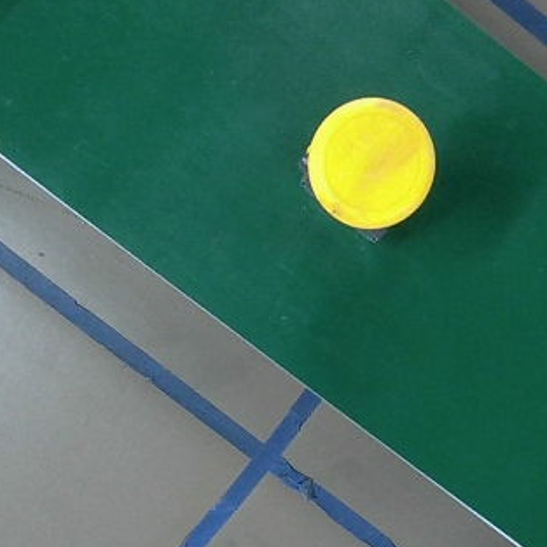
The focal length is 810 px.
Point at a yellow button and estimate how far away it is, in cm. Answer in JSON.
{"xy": [371, 163], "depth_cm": 27.8}
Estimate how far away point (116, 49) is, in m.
0.31
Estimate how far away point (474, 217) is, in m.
0.32
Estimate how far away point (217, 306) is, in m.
0.33
